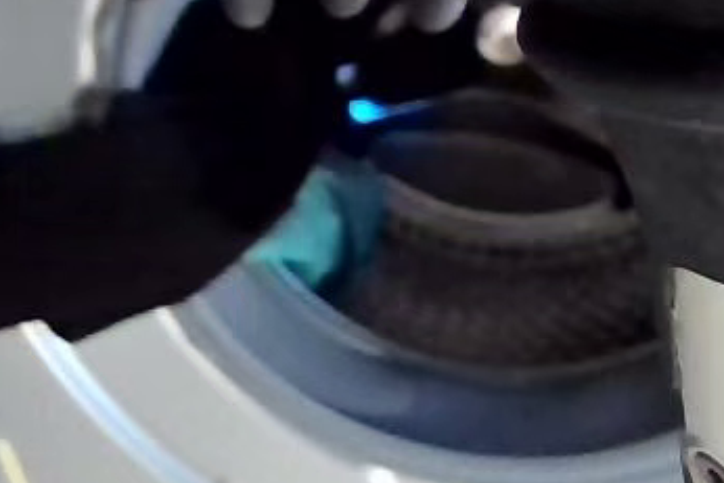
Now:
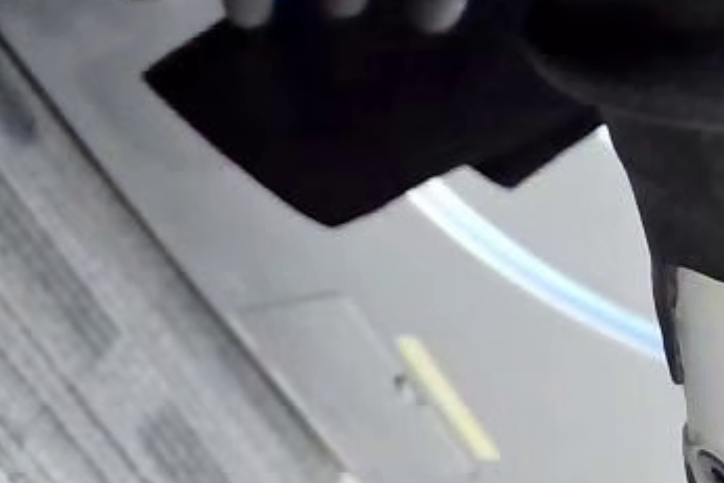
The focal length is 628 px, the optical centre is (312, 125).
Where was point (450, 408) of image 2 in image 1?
out of view
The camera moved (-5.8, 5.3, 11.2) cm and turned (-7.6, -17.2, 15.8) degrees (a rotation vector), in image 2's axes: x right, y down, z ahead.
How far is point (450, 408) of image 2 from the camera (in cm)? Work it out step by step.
In image 1: out of view, so can't triangulate
Depth by eye ≈ 31.8 cm
